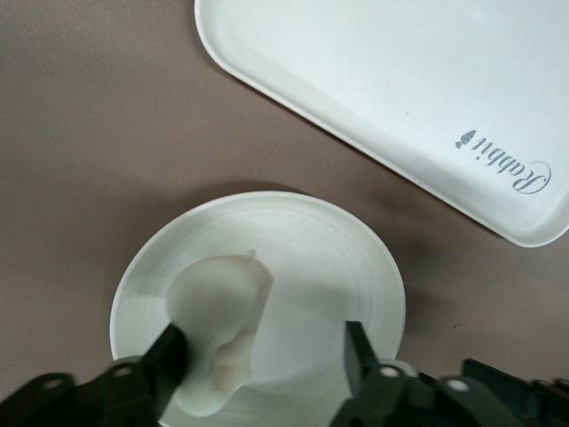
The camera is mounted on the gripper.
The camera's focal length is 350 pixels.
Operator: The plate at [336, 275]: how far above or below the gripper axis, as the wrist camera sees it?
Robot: up: 0.6 in
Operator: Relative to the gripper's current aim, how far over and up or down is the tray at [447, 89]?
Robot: right: 4.5 in, then up: 5.5 in
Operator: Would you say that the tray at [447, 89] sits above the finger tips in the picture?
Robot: yes
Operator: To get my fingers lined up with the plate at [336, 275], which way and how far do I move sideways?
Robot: right: 1.8 in
